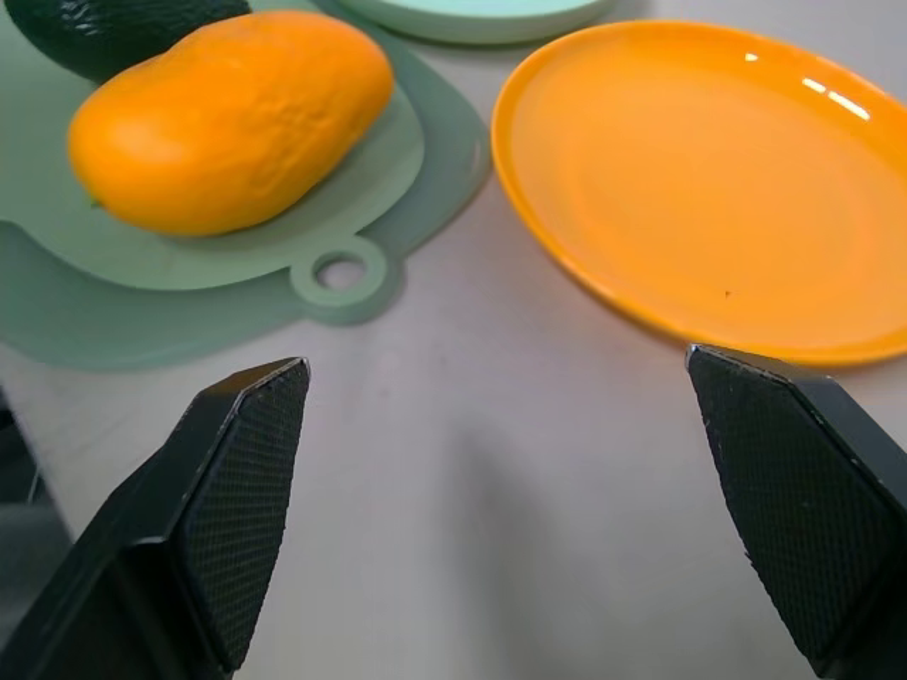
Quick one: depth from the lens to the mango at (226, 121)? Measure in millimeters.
157 mm
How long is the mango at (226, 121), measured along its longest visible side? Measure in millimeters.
106 mm
